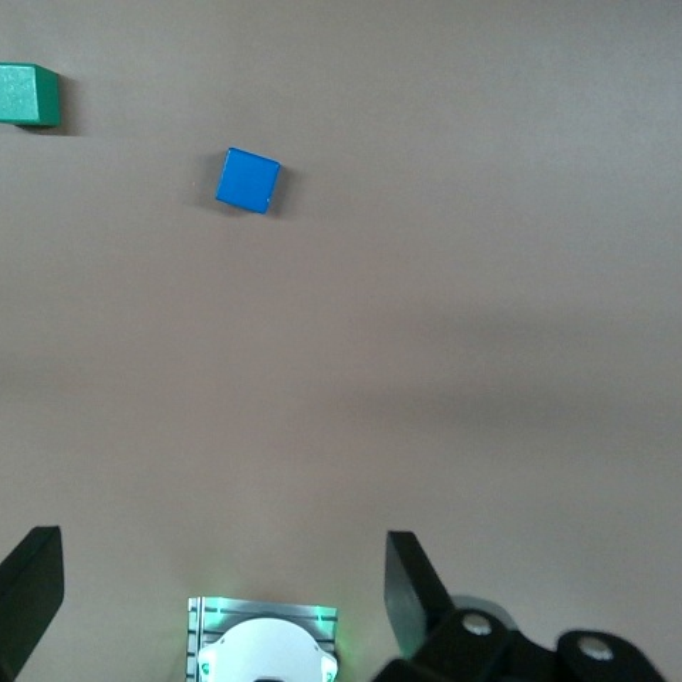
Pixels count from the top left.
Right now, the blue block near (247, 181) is 40.4 cm from the gripper tips.
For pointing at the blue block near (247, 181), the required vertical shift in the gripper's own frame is up.
